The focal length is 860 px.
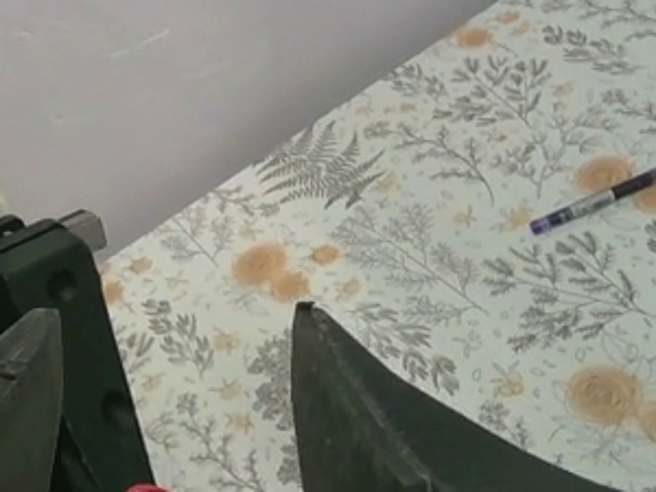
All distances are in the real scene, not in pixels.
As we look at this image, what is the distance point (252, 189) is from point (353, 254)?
5.49 inches

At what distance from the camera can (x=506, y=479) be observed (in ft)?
0.263

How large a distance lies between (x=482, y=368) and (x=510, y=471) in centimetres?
50.1

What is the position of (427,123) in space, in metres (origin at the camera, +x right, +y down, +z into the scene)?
(0.082, -0.105, 0.755)

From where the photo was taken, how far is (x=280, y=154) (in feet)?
2.589

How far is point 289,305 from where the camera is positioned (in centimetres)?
66.3

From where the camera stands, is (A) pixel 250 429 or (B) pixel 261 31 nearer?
(A) pixel 250 429

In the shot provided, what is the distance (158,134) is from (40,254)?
0.597 m

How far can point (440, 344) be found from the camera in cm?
59.7

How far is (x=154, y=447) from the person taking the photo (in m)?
0.610

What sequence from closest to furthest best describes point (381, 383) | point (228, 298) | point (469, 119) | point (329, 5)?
1. point (381, 383)
2. point (228, 298)
3. point (469, 119)
4. point (329, 5)

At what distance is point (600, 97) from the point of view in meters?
0.710

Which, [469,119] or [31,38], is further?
[469,119]

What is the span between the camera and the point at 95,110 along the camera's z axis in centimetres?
72.8

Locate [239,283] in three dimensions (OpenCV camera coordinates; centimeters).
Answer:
(-7.3, 3.0, 69.6)

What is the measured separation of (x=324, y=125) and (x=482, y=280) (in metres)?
0.247

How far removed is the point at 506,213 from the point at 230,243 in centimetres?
22.4

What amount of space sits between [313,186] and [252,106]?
0.117 metres

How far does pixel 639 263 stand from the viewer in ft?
1.948

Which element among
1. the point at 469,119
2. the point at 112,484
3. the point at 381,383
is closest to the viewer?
the point at 381,383

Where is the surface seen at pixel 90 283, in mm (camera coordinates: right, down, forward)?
(-56, 9, 198)

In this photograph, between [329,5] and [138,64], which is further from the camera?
[329,5]

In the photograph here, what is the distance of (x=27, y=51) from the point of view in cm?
67.0
